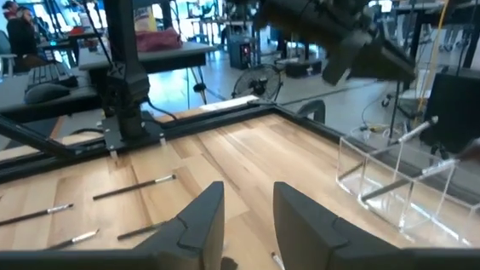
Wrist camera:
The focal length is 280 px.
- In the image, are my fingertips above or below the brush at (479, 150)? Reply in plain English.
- The fingertips appear below the brush at (479, 150) in the image.
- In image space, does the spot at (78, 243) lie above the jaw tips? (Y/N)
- N.
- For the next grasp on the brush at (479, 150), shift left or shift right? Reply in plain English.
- right
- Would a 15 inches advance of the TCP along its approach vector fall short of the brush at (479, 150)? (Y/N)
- N.
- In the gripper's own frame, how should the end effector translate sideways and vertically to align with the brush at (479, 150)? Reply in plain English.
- It's 10.6 inches to the right and 2.1 inches down.
